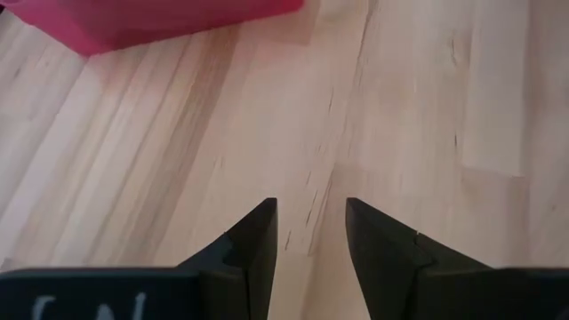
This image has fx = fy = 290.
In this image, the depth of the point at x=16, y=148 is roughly twenty-six centimetres.
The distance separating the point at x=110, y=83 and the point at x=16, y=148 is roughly ten centimetres.
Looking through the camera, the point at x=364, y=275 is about nine centimetres away.
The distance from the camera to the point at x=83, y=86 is twenty-seven centimetres.
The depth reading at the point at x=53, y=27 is twenty-five centimetres.
